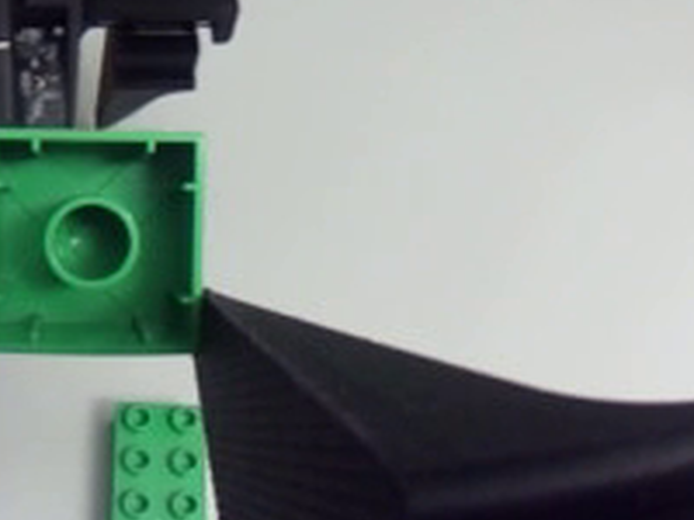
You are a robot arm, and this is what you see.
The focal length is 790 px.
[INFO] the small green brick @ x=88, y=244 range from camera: 10.6 cm
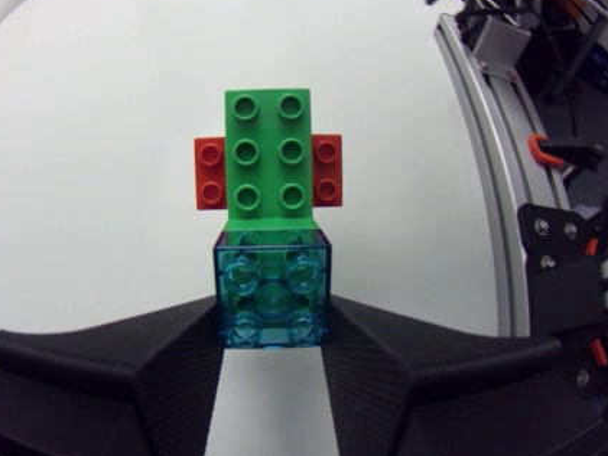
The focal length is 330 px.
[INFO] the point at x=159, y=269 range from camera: 21.8 cm
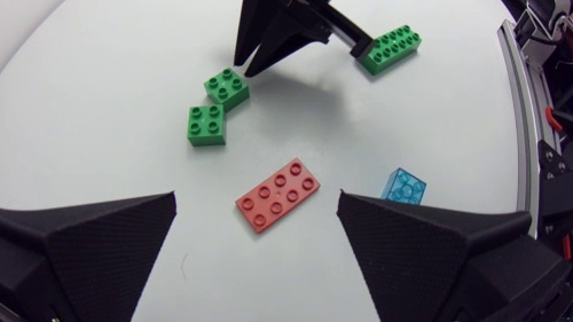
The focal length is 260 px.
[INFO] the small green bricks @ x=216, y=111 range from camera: 21.5 cm
